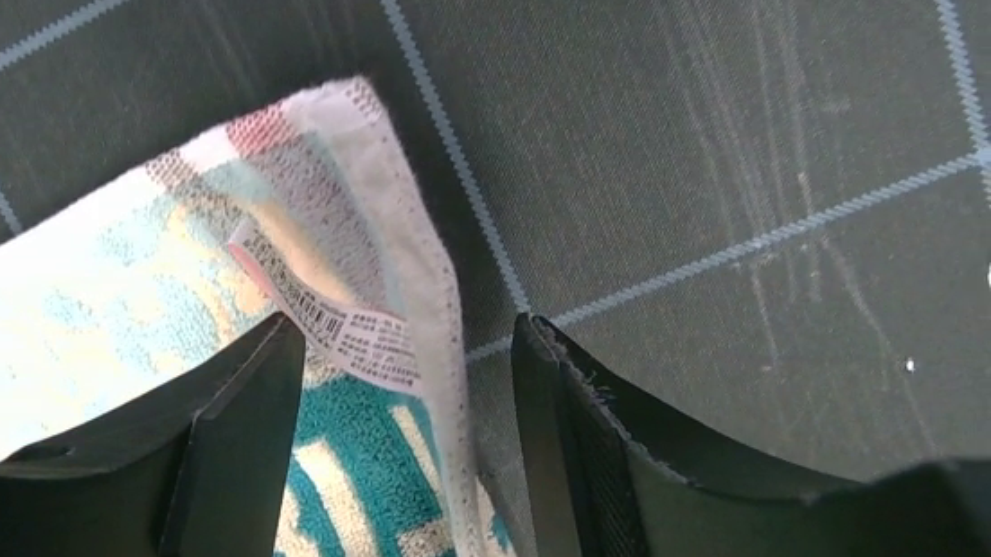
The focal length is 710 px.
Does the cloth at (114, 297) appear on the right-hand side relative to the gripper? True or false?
False.
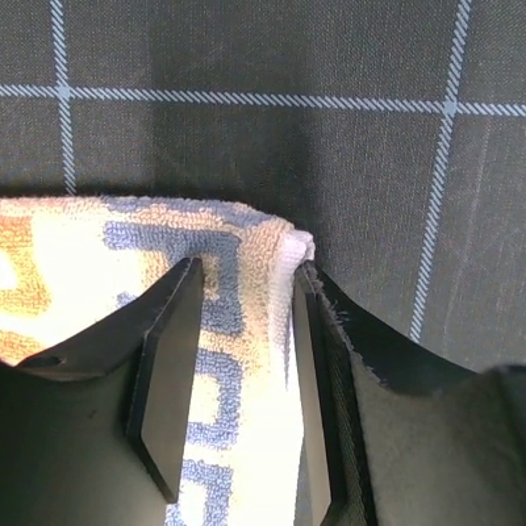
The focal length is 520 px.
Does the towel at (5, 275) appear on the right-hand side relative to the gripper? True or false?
False.
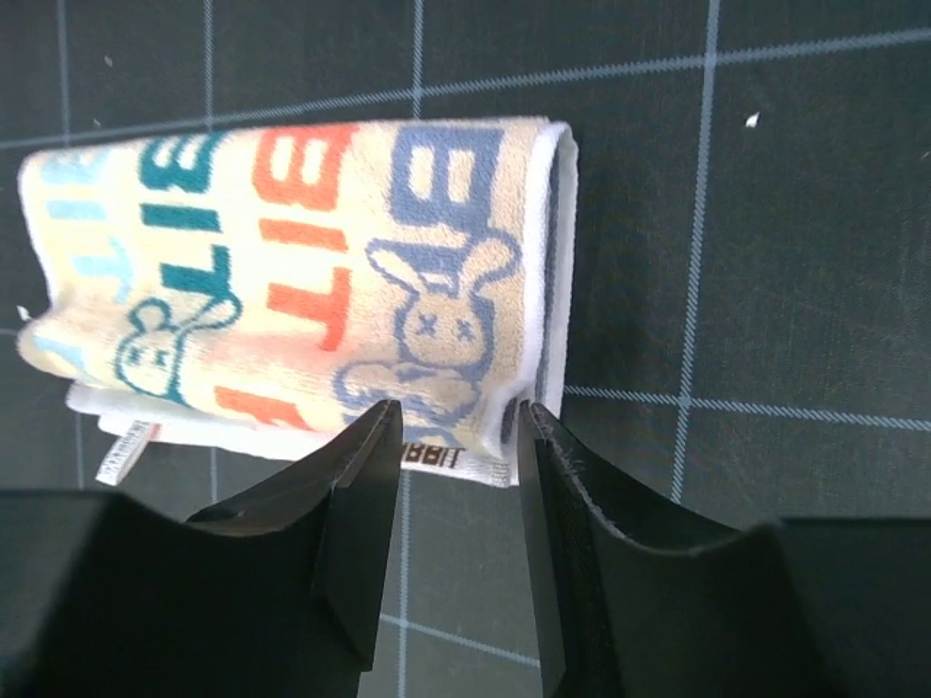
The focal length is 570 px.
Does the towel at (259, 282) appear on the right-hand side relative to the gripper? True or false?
False.
